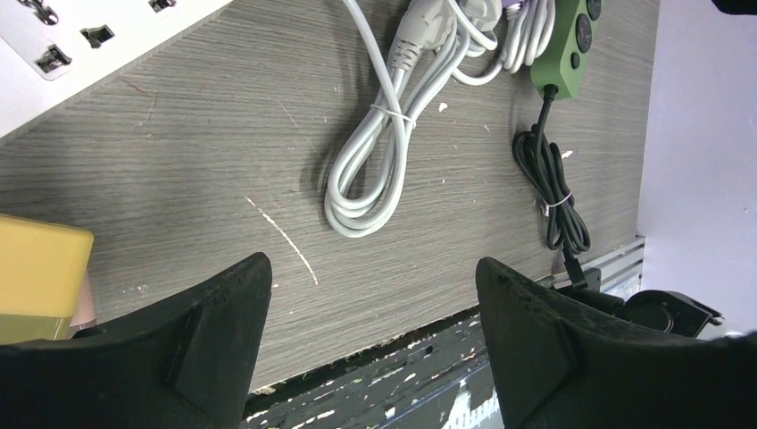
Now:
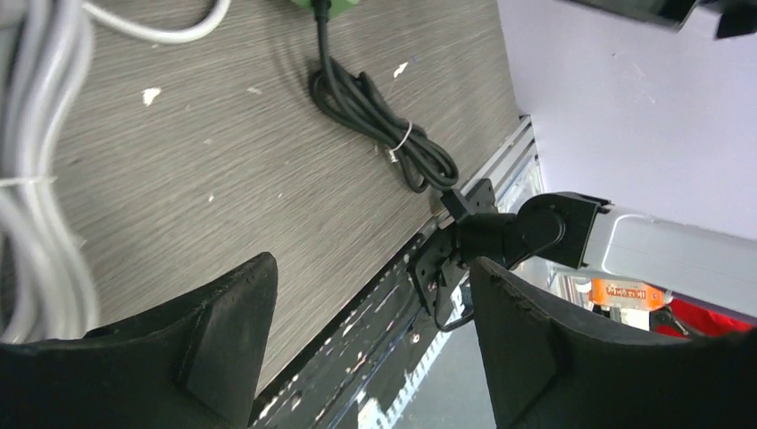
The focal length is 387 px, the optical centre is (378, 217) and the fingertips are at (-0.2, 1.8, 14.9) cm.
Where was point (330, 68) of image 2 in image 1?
[541, 132]
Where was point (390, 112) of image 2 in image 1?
[562, 178]
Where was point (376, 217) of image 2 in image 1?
[517, 251]
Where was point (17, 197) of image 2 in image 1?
[405, 126]
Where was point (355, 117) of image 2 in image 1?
[541, 171]
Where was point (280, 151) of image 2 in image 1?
[485, 172]
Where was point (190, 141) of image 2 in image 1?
[448, 142]
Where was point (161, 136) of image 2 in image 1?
[438, 131]
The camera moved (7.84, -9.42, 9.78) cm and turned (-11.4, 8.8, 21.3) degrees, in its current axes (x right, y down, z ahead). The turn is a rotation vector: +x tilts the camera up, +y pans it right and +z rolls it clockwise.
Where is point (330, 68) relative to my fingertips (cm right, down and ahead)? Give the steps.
In image 1: (541, 132)
Lens distortion: small
Without the rotation = (541, 132) rotated by (11.4, -8.8, -21.3) degrees = (429, 8)
Disparity in x = 429 − 330 = 99 px
Pixels from centre = 429 − 378 = 51 px
Depth = (focal length × move right − pixels from centre × move ahead) ÷ disparity = (387 × 7.84 − 51 × 9.78) ÷ 99 = (3034.08 − 498.78) ÷ 99 = 2535.3 ÷ 99 = 25.6 cm
Right of the camera = (x − centre x) × depth ÷ focal length = (330 − 378) × 25.6 ÷ 387 = -3.2 cm
Down from the camera = (y − centre y) × depth ÷ focal length = (68 − 217) × 25.6 ÷ 387 = -9.9 cm
From the fingertips = (right, down, depth) − fingertips = (-3.2, -9.9, 25.6) − (-0.2, 1.8, 14.9) = (-3.0, -11.7, 10.7) cm
Would the fingertips close on that exact spot? no
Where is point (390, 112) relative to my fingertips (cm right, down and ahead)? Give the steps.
In image 1: (562, 178)
Lens distortion: small
Without the rotation = (562, 178) rotated by (11.4, -8.8, -21.3) degrees = (462, 49)
Disparity in x = 462 − 390 = 72 px
Pixels from centre = 462 − 378 = 84 px
Depth = (focal length × move right − pixels from centre × move ahead) ÷ disparity = (387 × 7.84 − 84 × 9.78) ÷ 72 = (3034.08 − 821.52) ÷ 72 = 2212.56 ÷ 72 = 30.7 cm
Right of the camera = (x − centre x) × depth ÷ focal length = (390 − 378) × 30.7 ÷ 387 = 1.0 cm
Down from the camera = (y − centre y) × depth ÷ focal length = (112 − 217) × 30.7 ÷ 387 = -8.3 cm
From the fingertips = (right, down, depth) − fingertips = (1.0, -8.3, 30.7) − (-0.2, 1.8, 14.9) = (1.2, -10.1, 15.8) cm
Would the fingertips close on that exact spot? no
